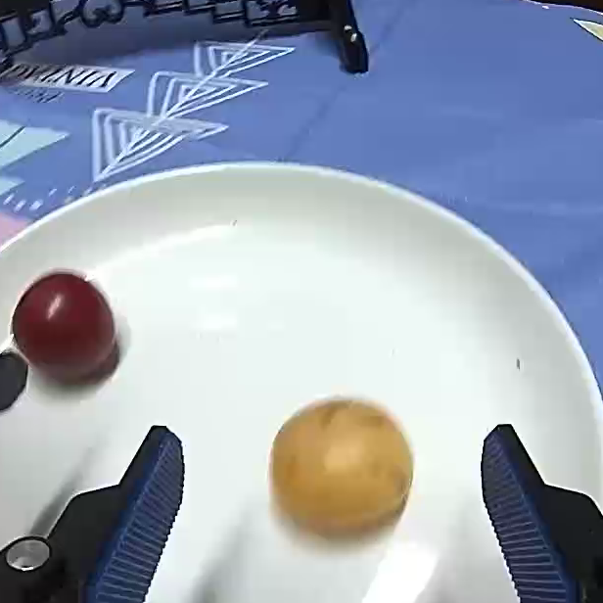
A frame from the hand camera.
**Question:** I want the one farther from the camera, the dark red round fruit at <62, 321> or the tan round fruit at <339, 458>.
**Answer:** Looks like the dark red round fruit.

**Question:** Test: the tan round fruit at <339, 458> width greater than 1 inch?
**Answer:** Yep.

